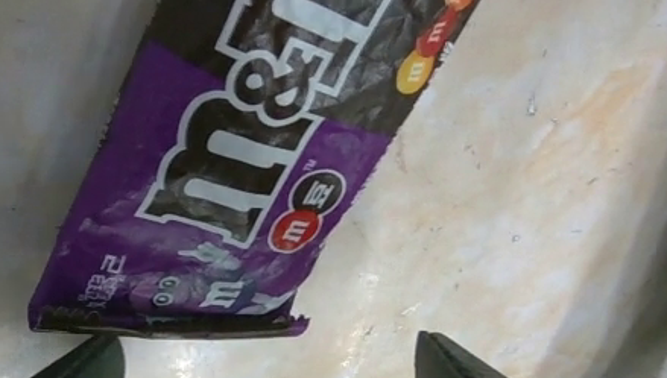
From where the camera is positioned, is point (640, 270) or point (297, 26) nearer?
point (297, 26)

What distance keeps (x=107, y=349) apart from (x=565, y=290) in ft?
0.55

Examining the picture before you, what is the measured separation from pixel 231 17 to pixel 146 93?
1.8 centimetres

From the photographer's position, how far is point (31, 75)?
0.10 metres

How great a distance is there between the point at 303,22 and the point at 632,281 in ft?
0.67

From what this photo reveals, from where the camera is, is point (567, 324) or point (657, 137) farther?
point (567, 324)

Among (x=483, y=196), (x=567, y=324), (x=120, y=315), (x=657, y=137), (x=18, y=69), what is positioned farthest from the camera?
(x=567, y=324)

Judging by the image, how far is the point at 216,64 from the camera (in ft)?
0.34

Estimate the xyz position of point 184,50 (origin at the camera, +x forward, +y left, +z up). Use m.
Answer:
(0.102, 0.023, 0.021)

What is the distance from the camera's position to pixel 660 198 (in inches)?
9.16

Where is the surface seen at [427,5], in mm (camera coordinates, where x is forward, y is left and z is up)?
(113, -15, 30)

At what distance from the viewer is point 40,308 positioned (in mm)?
114

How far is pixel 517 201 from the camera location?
7.56 inches

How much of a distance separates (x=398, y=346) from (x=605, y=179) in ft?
0.26

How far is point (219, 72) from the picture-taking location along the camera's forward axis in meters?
0.10

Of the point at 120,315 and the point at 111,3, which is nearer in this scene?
the point at 111,3

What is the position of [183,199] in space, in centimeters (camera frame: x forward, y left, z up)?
(11.5, 2.7, -0.2)

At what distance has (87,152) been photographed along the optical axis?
0.383 feet

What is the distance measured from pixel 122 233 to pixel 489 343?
0.511ft

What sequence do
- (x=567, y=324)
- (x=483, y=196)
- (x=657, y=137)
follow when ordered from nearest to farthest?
(x=483, y=196) → (x=657, y=137) → (x=567, y=324)

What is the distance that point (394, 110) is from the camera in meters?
0.12

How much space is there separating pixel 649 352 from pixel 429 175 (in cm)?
20.3

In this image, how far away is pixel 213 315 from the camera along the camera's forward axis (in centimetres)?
13.8
